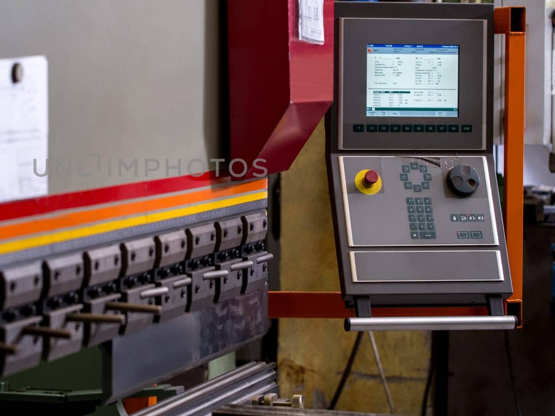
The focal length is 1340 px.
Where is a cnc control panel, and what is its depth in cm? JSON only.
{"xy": [414, 158], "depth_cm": 279.9}
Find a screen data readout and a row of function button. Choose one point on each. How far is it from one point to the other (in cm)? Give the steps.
Screen data readout: at (412, 80), depth: about 279.4 cm
Row of function button: at (412, 128), depth: about 279.6 cm
Offset across the image: about 10.1 cm
Depth offset = 279.6 - 279.4 = 0.2 cm
Total distance = sqrt(offset across the image^2 + depth offset^2) = sqrt(10.1^2 + 0.2^2) = 10.1 cm
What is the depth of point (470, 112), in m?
2.81
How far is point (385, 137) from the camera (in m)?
2.80
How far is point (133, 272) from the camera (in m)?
2.35
